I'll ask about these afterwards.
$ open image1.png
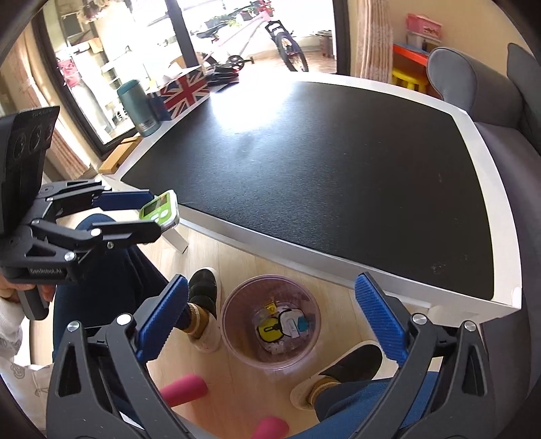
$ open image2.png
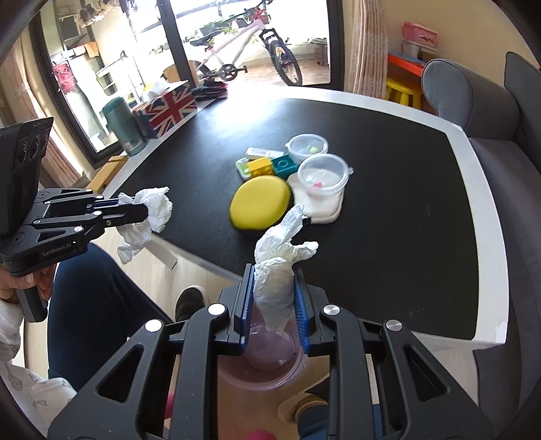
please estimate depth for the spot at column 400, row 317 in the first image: It's 6.8 cm away.
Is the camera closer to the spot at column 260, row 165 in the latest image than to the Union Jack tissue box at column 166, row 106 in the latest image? Yes
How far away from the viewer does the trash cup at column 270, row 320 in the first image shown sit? Somewhere near 54.5 cm.
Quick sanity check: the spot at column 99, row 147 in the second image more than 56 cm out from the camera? Yes
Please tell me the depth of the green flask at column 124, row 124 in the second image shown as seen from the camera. It's roughly 36.7 cm from the lens.
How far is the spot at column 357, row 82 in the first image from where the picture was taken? I'd say 43.2 cm.
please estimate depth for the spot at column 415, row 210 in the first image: The camera is 20.3 cm from the spot at column 415, row 210 in the first image.
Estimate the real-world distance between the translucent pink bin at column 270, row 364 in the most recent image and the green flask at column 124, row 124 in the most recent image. Close to 73.5 cm.
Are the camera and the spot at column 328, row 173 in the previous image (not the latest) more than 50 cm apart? No
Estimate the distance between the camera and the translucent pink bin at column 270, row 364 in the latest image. Approximately 48.7 cm.
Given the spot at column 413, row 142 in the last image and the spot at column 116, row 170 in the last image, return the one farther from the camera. Probably the spot at column 116, row 170 in the last image.
